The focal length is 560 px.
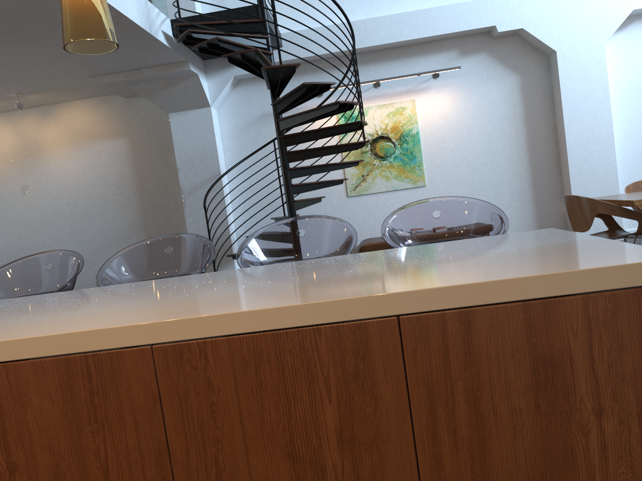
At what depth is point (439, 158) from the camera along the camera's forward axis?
25.2ft

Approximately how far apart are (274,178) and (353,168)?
1.14m

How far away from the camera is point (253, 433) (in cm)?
126

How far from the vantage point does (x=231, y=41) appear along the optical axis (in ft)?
18.4

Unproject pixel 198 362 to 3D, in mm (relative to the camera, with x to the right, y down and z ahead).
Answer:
(-277, 276, 1257)

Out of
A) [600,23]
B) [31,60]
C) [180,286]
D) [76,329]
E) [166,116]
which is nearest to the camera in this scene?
[76,329]

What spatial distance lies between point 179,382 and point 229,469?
0.23 m

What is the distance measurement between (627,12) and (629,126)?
145 cm

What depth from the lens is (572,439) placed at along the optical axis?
120 cm

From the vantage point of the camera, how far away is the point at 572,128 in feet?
23.7

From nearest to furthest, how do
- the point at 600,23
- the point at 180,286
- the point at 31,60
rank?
1. the point at 180,286
2. the point at 31,60
3. the point at 600,23

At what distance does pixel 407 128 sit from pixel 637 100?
3.06m

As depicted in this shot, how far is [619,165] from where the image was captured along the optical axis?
7.50m

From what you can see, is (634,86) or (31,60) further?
(634,86)

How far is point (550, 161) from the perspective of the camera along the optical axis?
298 inches

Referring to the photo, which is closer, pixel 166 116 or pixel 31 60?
pixel 31 60

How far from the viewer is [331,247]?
2528 millimetres

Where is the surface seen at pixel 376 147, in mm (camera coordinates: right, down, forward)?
(773, -1296, 7741)

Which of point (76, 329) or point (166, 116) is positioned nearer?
point (76, 329)

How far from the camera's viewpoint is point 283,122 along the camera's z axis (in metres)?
6.29

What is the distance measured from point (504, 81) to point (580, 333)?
705cm

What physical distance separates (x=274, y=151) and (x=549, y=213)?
3908 millimetres

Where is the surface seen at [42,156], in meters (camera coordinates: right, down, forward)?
(-4.09, -1.24, 8.18)
